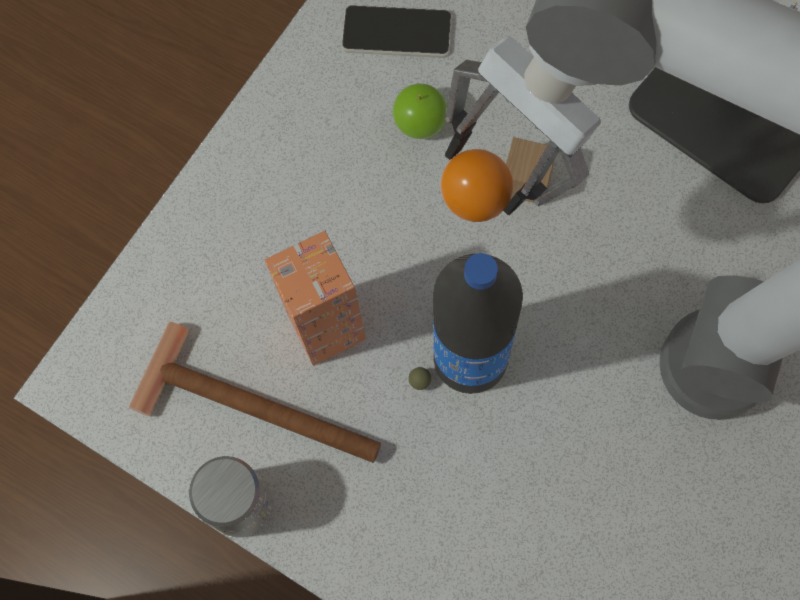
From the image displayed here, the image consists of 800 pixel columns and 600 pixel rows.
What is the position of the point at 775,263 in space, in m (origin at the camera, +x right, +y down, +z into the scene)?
(0.450, -0.044, 1.340)

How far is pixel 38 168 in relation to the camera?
2390mm

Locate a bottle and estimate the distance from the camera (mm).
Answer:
(475, 321), 1065 mm

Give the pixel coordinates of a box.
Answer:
(318, 297)

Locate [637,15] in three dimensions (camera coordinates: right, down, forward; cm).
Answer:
(16.4, -19.6, 77.1)

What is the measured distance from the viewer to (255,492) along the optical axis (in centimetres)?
116.5

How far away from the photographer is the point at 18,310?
229.2 centimetres

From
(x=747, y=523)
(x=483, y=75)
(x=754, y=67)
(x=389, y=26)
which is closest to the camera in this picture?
(x=754, y=67)

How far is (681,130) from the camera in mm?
1387

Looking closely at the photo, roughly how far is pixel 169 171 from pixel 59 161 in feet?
0.788

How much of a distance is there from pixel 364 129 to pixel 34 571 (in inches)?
47.77

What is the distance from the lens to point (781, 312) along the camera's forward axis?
1019 mm

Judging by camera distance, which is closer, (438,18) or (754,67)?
(754,67)

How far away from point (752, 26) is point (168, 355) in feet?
2.577

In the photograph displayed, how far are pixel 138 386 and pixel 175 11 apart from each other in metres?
1.430

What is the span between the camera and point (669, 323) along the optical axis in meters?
1.321

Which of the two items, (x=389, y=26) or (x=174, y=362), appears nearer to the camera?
(x=174, y=362)

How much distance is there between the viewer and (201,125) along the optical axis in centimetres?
241.0

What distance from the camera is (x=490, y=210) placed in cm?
103.7
